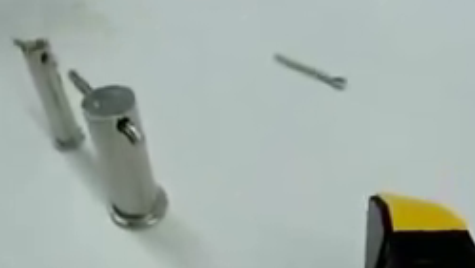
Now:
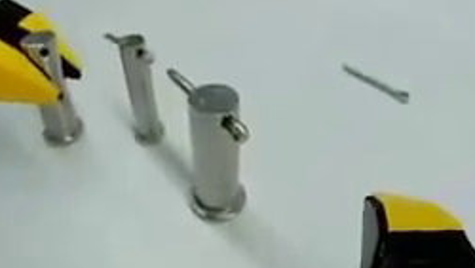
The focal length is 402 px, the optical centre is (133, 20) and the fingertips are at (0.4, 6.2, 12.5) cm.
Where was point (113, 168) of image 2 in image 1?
[34, 175]
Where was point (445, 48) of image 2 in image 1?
[386, 28]
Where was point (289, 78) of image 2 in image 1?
[217, 72]
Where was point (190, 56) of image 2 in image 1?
[118, 56]
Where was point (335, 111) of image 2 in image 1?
[265, 103]
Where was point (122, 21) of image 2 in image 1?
[49, 26]
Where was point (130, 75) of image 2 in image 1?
[38, 80]
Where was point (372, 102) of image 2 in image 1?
[306, 92]
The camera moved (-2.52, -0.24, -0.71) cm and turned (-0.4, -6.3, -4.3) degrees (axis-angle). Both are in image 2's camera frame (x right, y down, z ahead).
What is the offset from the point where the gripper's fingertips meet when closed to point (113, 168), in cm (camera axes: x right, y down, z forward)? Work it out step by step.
Same point in image 1: (34, 175)
Lens distortion: too large to triangulate
Depth ≈ 20.5 cm
Right of the camera ≈ -1.1 cm
Down from the camera ≈ 7.9 cm
From the fingertips = (right, down, depth) − fingertips = (-1.1, 7.9, 20.5) − (0.4, 6.2, 12.5) = (-1.5, 1.7, 8.0) cm
Between the fingers? no
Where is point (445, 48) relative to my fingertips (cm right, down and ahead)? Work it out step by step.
Same point in image 1: (386, 28)
Lens distortion: too large to triangulate
Depth ≈ 23.2 cm
Right of the camera ≈ 23.2 cm
Down from the camera ≈ 2.1 cm
From the fingertips = (right, down, depth) − fingertips = (23.2, 2.1, 23.2) − (0.4, 6.2, 12.5) = (22.8, -4.1, 10.7) cm
Between the fingers? no
